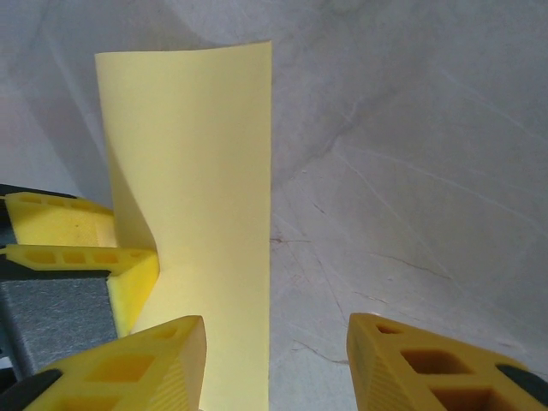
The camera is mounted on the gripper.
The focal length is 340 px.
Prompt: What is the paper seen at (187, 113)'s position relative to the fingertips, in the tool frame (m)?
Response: Roughly 0.039 m left, 0.043 m up and 0.086 m forward.

